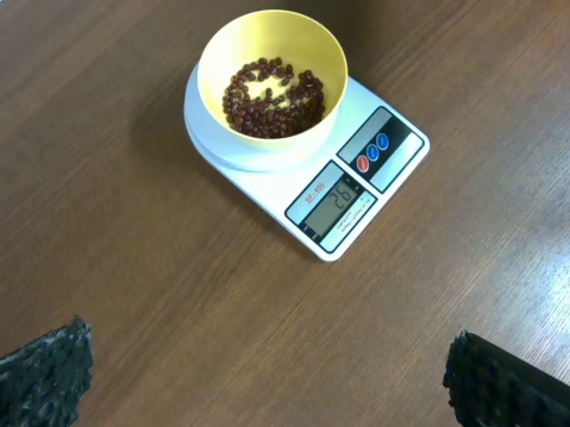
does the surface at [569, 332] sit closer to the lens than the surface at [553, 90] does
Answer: Yep.
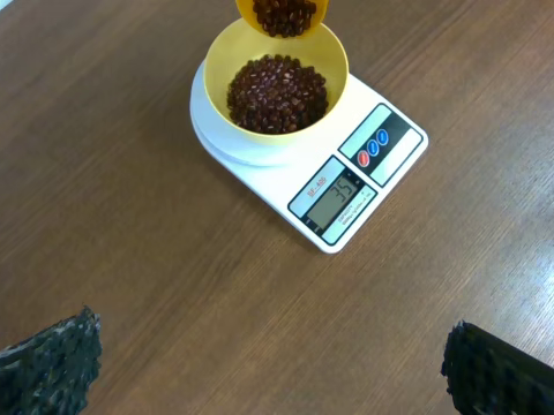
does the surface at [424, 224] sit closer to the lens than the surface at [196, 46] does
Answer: Yep.
